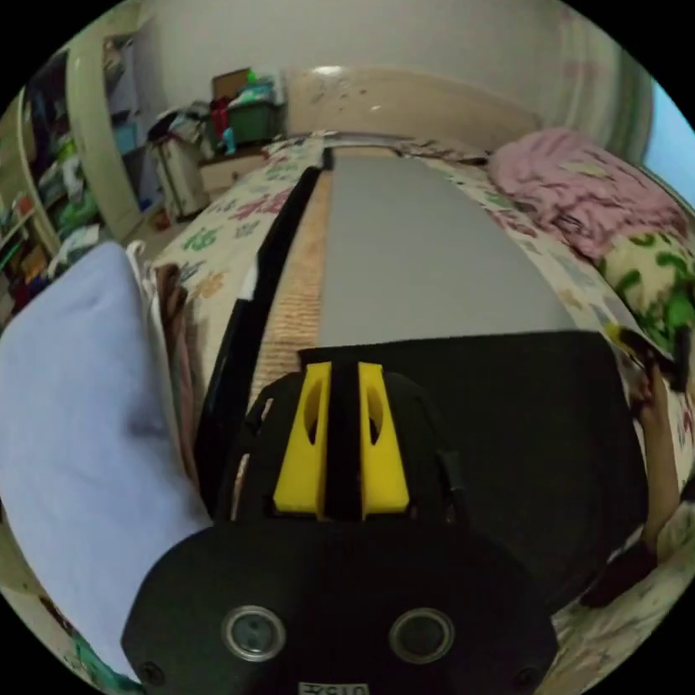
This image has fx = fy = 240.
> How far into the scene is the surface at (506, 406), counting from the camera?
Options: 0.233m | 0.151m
0.233m
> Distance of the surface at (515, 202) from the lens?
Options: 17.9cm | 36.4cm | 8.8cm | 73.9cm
73.9cm
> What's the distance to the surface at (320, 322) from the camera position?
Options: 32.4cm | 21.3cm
32.4cm
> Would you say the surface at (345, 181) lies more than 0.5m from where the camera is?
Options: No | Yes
Yes
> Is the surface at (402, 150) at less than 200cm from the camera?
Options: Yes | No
Yes
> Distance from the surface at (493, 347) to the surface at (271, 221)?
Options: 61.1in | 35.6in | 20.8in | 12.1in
20.8in
